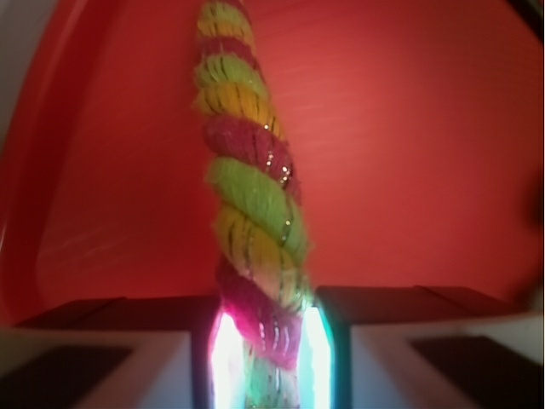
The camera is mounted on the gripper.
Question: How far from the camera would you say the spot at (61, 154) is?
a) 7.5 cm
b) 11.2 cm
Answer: b)

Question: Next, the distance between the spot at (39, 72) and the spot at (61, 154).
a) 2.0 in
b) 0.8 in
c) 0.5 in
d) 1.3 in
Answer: d)

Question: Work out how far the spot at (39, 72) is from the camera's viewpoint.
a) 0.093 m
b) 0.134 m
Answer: a)

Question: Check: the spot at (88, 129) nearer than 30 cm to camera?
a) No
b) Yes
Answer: b)

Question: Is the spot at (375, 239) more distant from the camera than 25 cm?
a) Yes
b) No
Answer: b)

